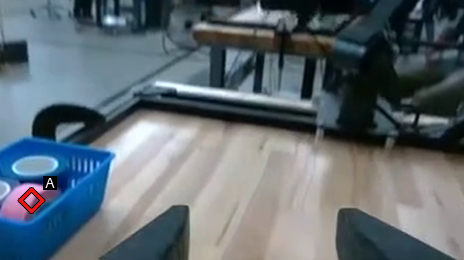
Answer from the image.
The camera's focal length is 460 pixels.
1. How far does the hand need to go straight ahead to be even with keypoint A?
Approx. 24.1 cm
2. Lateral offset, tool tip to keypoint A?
16.9 cm left
